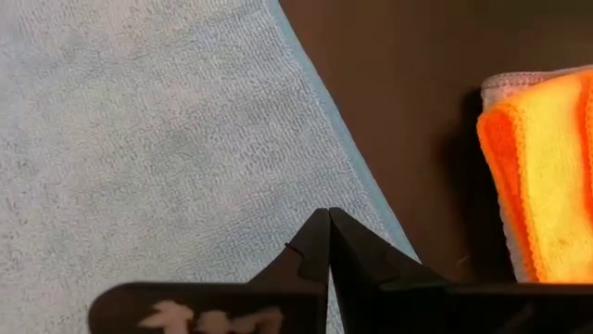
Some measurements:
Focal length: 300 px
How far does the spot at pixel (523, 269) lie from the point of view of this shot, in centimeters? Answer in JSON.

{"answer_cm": 12}

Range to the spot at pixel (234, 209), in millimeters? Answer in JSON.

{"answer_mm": 137}

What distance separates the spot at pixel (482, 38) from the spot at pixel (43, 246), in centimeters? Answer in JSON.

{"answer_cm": 24}

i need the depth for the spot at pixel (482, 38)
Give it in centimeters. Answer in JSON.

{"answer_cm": 16}

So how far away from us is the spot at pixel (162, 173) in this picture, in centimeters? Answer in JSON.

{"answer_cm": 14}

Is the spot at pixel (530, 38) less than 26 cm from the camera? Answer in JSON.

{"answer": true}

